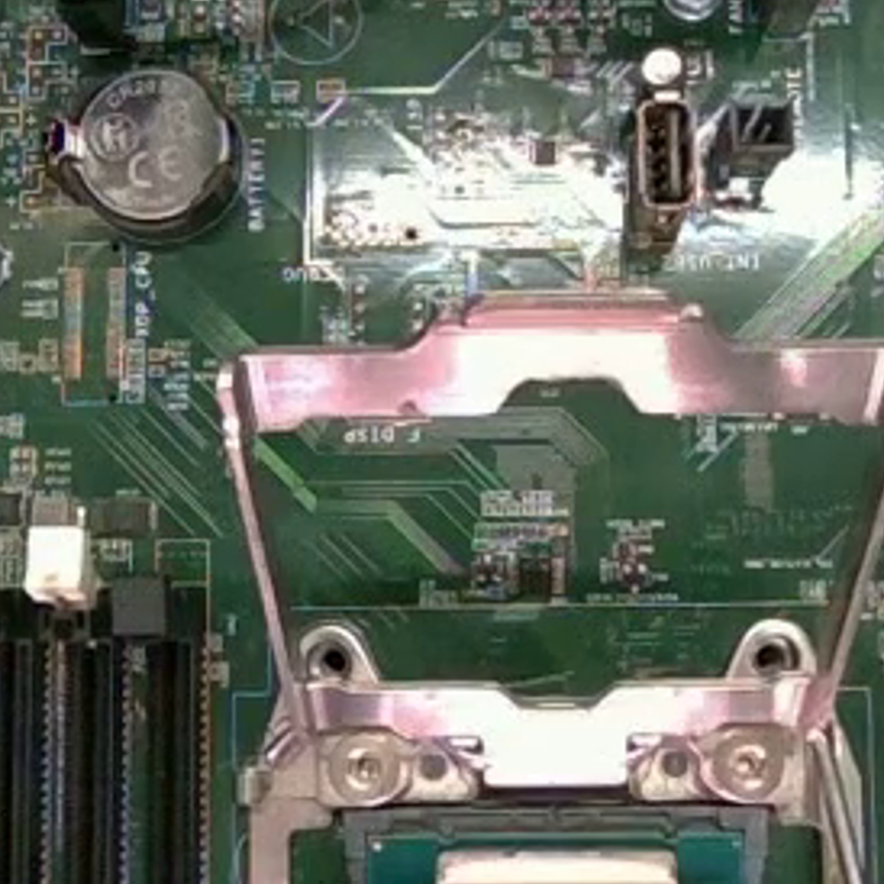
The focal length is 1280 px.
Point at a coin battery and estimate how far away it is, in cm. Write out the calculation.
Pixel: (156, 143)
Edges: (94, 91), (212, 228)
Apparent span = √((212 − 94)² + (228 − 91)²) = 181 px
Physical span ≈ 2.3 cm
Depth = focal length × physical span / apparent span = 1280 × 2.3 / 181 = 16.3 cm
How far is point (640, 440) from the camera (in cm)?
16.4
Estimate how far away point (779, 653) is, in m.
0.161
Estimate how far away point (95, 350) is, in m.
0.167
